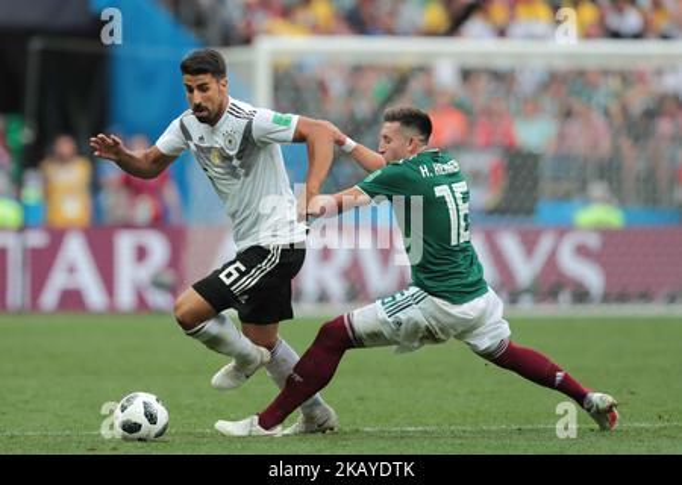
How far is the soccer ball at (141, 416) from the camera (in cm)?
876.6
